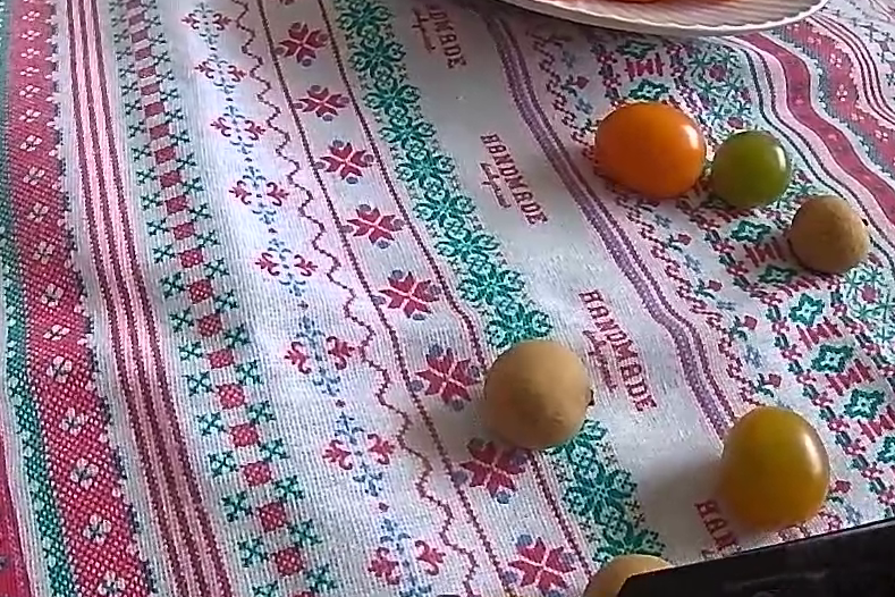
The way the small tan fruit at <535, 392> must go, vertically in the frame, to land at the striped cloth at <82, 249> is up.
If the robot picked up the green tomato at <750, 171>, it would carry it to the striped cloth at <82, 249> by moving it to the left in the frame.
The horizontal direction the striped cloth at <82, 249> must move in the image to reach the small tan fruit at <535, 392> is right.
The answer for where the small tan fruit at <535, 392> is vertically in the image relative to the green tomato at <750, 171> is down.
